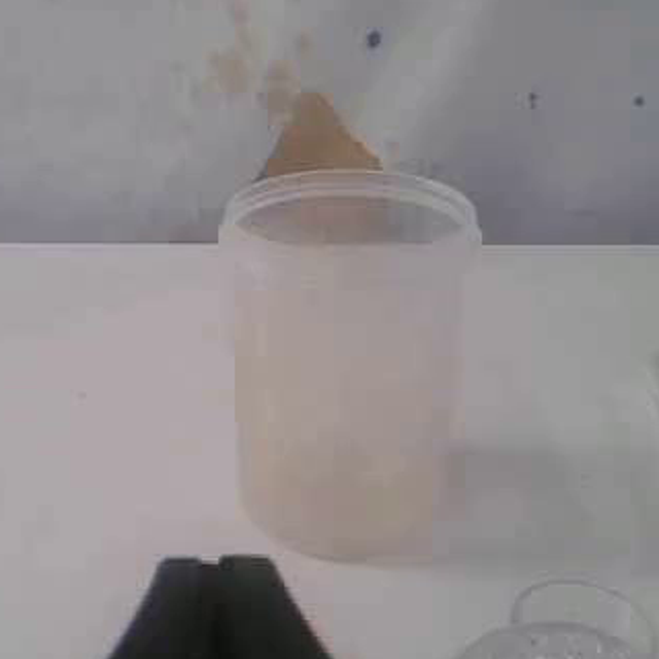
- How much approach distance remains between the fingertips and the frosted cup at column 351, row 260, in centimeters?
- Approximately 23.5 cm.
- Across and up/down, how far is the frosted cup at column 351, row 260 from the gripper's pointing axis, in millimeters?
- It's 51 mm to the right and 23 mm down in the gripper's frame.
